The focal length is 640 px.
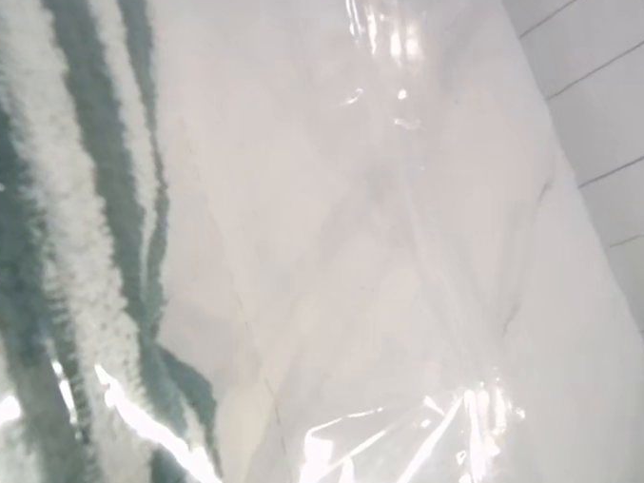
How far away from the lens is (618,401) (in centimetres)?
51.2

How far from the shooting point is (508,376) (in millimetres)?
399

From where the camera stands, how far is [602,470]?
45.5cm

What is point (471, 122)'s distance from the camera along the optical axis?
1.538 ft

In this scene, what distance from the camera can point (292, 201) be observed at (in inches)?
11.72

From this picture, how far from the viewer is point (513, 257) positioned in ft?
1.479

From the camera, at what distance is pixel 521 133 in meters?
0.523

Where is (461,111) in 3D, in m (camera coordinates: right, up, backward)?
(0.097, 0.082, -0.466)

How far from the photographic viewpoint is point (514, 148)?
50.8cm

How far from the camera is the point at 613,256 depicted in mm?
594
